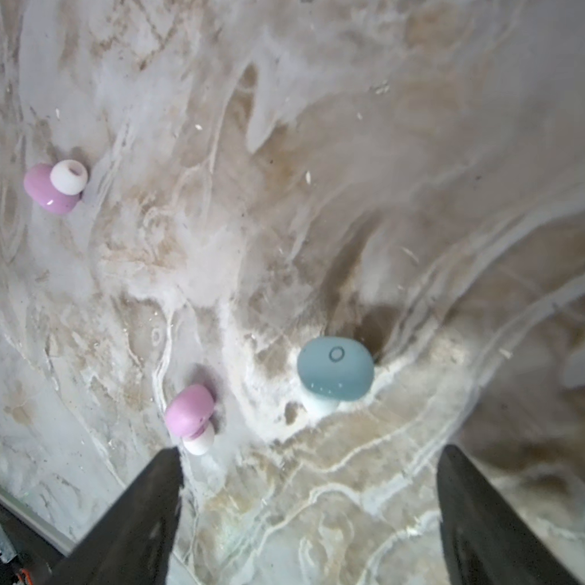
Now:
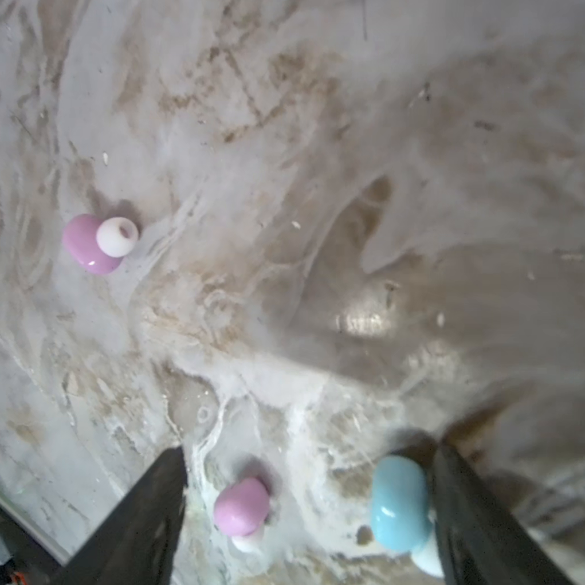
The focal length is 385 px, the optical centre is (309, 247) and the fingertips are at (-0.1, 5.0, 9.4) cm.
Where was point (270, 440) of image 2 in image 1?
[208, 343]
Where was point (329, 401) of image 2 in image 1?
[245, 285]
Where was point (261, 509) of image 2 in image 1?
[206, 408]
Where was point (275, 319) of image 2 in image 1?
[196, 220]
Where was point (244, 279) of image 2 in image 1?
[169, 191]
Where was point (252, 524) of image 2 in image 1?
[198, 421]
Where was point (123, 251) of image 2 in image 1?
[75, 189]
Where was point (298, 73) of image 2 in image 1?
out of view
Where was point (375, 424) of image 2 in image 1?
[280, 295]
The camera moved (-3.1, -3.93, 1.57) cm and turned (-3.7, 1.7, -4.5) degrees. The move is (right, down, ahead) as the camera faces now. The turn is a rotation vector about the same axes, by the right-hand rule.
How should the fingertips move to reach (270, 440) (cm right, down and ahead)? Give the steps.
Match in image 1: (208, 343)
Lens distortion: small
With the camera's turn undone = (208, 343) rotated by (3.7, -1.7, 4.5) degrees = (191, 309)
Disparity in y = 309 - 440 = -131 px
Pixels from centre = 309 - 247 = 62 px
Depth = (focal length × move down - pixels from centre × move ahead) / disparity = (385 × (-3.93) - 62 × 1.57) / (-131) = (-1513.05 - 97.34) / (-131) = -1610.39 / (-131) = 12.3 cm
Right of the camera ≈ -1.2 cm
Down from the camera ≈ 5.8 cm
Offset = (right, down, depth) - fingertips = (-1.2, 5.8, 12.3) - (-0.1, 5.0, 9.4) = (-1.1, 0.8, 2.9) cm
Between the fingers? no
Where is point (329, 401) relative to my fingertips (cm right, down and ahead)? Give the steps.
Match in image 1: (245, 285)
Lens distortion: small
With the camera's turn undone = (245, 285) rotated by (3.7, -1.7, 4.5) degrees = (232, 255)
Disparity in y = 255 - 401 = -146 px
Pixels from centre = 255 - 247 = 8 px
Depth = (focal length × move down - pixels from centre × move ahead) / disparity = (385 × (-3.93) - 8 × 1.57) / (-146) = (-1513.05 - 12.56) / (-146) = -1525.61 / (-146) = 10.4 cm
Right of the camera ≈ 0.5 cm
Down from the camera ≈ 3.9 cm
Offset = (right, down, depth) - fingertips = (0.5, 3.9, 10.4) - (-0.1, 5.0, 9.4) = (0.6, -1.1, 1.0) cm
Between the fingers? maybe
